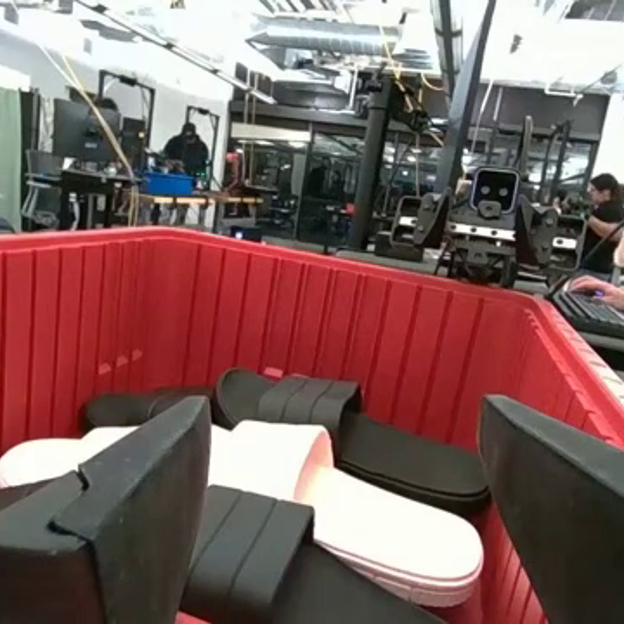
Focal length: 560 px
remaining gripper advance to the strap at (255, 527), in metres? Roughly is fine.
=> ~0.18 metres
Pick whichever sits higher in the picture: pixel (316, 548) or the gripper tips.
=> the gripper tips
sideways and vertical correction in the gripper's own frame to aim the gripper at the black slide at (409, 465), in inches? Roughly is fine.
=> 4 inches to the right and 9 inches down
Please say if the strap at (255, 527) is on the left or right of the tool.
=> left
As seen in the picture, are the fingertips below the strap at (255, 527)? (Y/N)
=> N
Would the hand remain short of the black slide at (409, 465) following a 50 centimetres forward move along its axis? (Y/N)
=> N
